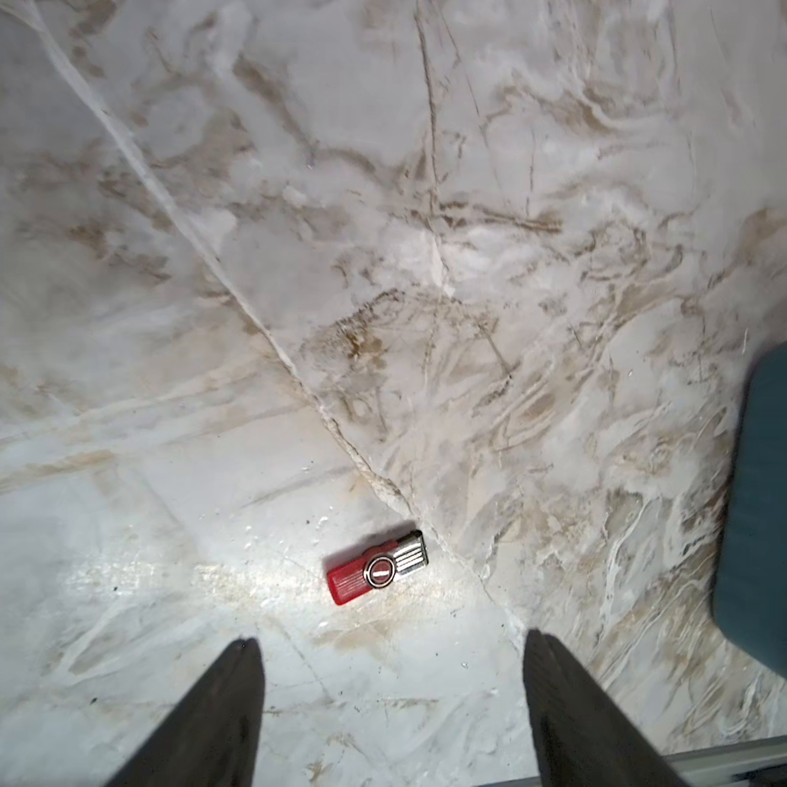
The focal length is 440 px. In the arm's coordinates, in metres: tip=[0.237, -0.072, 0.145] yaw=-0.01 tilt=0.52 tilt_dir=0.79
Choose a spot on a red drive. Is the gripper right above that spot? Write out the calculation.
Red drive: pixel (391, 559)
Where the gripper would land: (295, 487)
Gap right in the picture ≈ 0.046 m
Gap up in the picture ≈ -0.039 m
Picture right, in the arm's axes = (cos(yaw), sin(yaw)) = (cos(-0.01), sin(-0.01)) = (1.000, -0.010)
Picture up, in the arm's axes = (-sin(yaw), cos(yaw)) = (0.010, 1.000)
Move = gap right × picture right + gap up × picture up = 0.046 × (1.000, -0.010) + (-0.039) × (0.010, 1.000) = (0.046, -0.039) m
New position = tip + move = (0.237, -0.072) + (0.046, -0.039) = (0.283, -0.111) m
Distance to move = √(0.046² + (-0.039)²) = 0.060 m
Lined up (within 0.02 m)? 0.060 ≥ 0.02, so no
